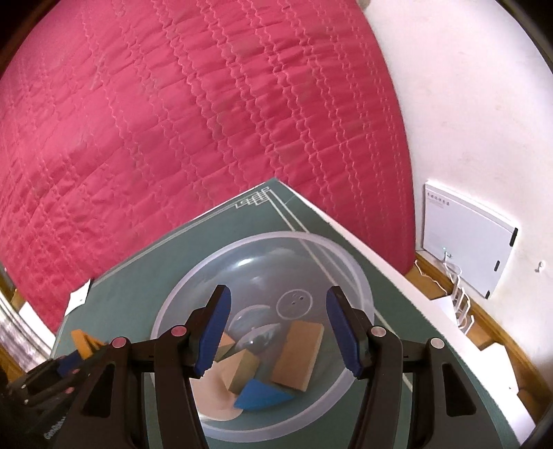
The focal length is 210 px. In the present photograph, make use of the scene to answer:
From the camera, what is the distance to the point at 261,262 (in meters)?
0.259

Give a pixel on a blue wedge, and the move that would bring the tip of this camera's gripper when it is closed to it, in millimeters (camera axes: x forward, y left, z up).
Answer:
[262, 397], offset (-15, 11, -75)

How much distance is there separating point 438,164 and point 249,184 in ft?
2.051

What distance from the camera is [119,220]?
0.447m

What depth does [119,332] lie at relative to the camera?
0.254 metres

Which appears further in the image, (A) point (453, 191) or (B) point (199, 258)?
(A) point (453, 191)

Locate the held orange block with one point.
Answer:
(82,341)

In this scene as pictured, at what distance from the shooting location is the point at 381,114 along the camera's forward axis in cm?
52.4

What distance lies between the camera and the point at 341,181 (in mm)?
578

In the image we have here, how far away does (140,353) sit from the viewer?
0.202 ft

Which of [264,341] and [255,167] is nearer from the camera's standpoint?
[264,341]

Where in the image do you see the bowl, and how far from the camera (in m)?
(363, 286), 0.155 m

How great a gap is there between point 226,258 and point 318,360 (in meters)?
0.167

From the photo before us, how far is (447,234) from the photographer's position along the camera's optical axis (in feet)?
2.005

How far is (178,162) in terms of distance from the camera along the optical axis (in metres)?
0.446

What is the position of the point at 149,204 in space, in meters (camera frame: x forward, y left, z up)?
(0.462, 0.322, 0.073)

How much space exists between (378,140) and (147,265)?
71.5cm

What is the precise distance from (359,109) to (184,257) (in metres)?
0.589

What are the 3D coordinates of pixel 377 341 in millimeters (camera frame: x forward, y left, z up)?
(67, -38, -41)

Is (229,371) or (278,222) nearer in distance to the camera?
(229,371)
